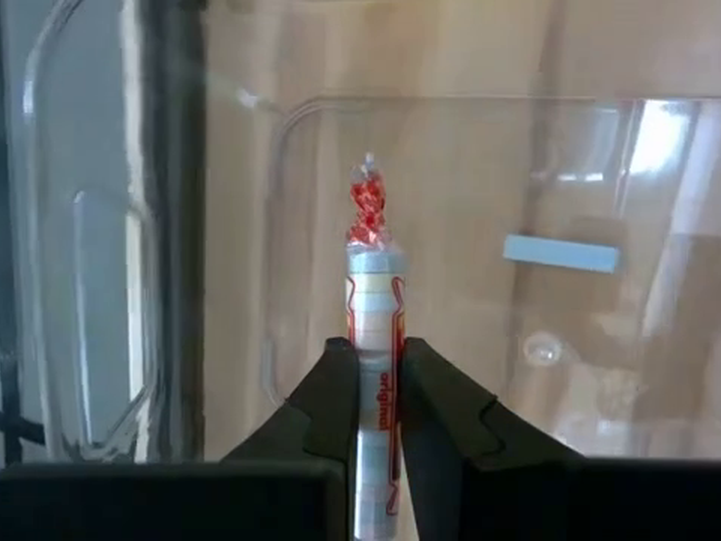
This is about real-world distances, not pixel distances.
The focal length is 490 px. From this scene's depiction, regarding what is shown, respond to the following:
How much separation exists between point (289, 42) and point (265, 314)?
0.376 ft

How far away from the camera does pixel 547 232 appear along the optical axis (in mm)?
185

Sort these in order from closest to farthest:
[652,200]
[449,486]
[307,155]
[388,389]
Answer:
[449,486] → [388,389] → [652,200] → [307,155]

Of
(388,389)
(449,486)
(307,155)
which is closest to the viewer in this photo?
(449,486)

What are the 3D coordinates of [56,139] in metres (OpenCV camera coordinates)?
(-0.147, -0.064, 0.226)

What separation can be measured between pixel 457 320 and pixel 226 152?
0.121 metres

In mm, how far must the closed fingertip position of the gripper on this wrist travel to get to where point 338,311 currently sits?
100

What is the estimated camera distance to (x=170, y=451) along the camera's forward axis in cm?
22.6

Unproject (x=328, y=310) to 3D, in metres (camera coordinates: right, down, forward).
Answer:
(-0.014, 0.017, 0.210)

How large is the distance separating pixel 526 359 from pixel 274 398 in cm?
11.2

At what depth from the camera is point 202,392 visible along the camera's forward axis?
0.232 meters

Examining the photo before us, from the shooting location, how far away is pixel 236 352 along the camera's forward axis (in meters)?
0.224

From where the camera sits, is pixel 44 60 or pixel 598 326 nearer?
pixel 598 326

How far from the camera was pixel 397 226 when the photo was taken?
0.197 meters

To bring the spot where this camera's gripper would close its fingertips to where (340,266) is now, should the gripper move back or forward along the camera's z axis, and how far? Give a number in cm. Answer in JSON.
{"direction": "forward", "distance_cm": 9.6}

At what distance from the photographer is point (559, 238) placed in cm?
18.4

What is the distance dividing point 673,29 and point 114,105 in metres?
0.219

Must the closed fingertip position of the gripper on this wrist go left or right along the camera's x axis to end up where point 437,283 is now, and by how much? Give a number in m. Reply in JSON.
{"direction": "right", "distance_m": 0.027}

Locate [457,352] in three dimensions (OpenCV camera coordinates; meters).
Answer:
(0.039, 0.033, 0.201)

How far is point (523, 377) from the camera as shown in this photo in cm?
19.7

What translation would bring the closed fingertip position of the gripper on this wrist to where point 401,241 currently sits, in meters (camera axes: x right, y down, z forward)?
(0.013, -0.032, 0.088)

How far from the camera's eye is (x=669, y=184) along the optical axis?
0.173 metres

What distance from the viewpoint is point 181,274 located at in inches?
8.56

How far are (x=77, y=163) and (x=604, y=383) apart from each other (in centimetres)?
25.0

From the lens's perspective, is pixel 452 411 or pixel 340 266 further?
pixel 340 266

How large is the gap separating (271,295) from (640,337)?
0.481 ft
